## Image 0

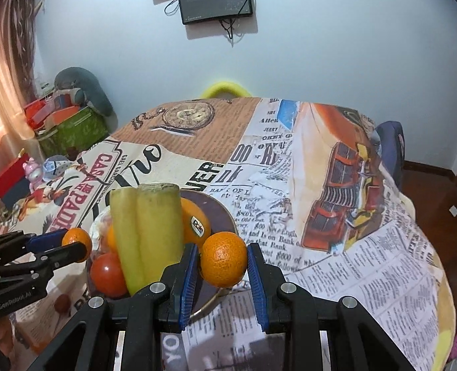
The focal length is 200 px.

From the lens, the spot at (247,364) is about 12.4 cm away.
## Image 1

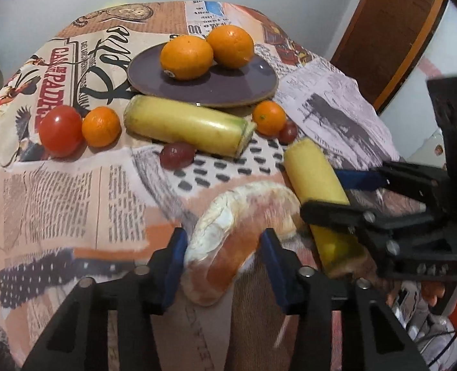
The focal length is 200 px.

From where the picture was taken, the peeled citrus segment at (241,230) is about 11.6 cm away.
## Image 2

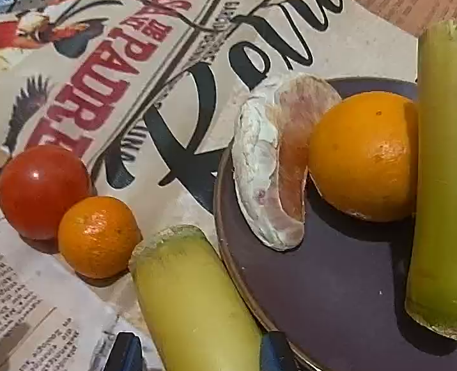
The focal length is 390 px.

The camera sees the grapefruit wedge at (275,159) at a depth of 17.3 cm.
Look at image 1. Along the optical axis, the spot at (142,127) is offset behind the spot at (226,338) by 6.9 cm.
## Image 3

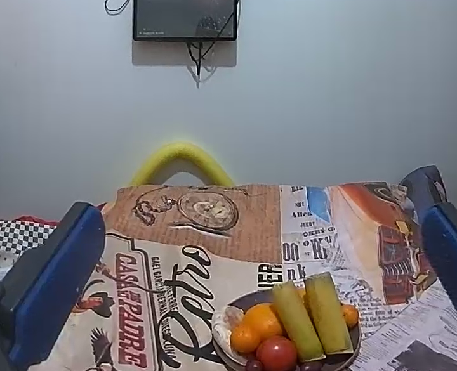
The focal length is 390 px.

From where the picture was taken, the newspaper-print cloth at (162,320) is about 54.2 cm away.
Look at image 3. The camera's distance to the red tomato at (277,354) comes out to 43.5 cm.
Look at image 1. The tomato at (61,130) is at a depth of 11.8 cm.
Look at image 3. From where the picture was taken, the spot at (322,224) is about 80.4 cm away.
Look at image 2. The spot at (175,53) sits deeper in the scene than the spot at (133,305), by 12.3 cm.
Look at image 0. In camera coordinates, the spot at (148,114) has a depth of 50.1 cm.
